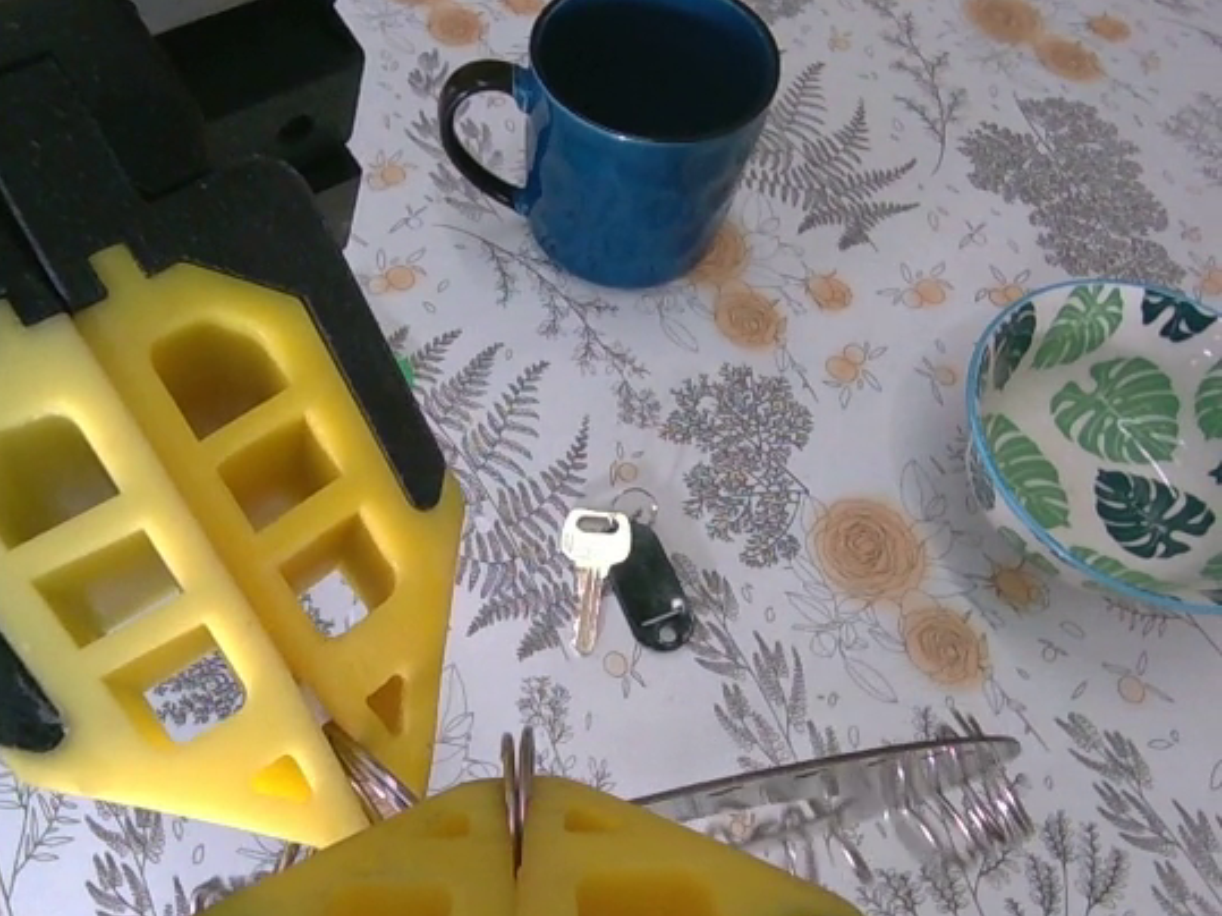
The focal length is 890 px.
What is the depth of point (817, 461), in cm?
33.7
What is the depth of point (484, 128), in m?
0.408
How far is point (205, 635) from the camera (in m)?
0.089
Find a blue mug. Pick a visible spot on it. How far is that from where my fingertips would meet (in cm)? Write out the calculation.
Where the fingertips would meet: at (514, 824), depth ≈ 9.3 cm
Blue mug: at (654, 114), depth ≈ 36.5 cm
Ahead = object depth - fingertip depth = 36.5 - 9.3 = 27.2 cm
Right of the fingertips ≈ 6.1 cm
Down from the fingertips ≈ -19.0 cm
Total distance = √(ahead² + right² + down²) = √(27.2² + 6.1² + (-19.0)²) = 33.7 cm
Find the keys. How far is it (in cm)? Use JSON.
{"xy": [622, 581], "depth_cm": 30.9}
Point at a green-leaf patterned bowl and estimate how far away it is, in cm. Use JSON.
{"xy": [1109, 429], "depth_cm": 33.2}
